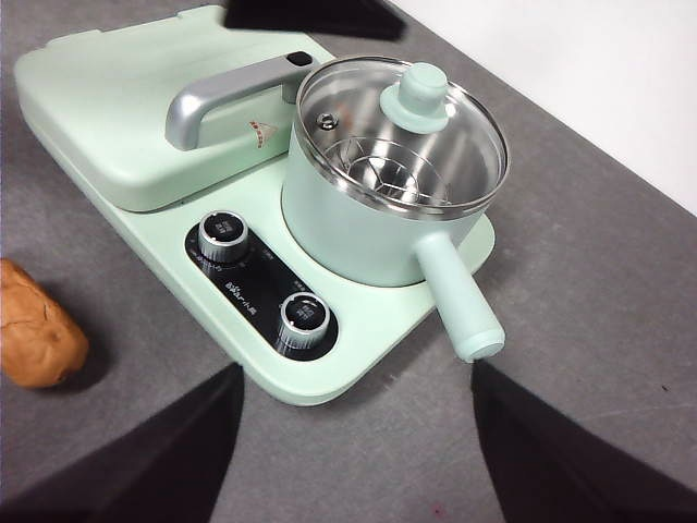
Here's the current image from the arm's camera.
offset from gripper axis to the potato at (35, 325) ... 0.198 m to the left, 0.075 m down
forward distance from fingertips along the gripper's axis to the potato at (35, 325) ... 0.164 m
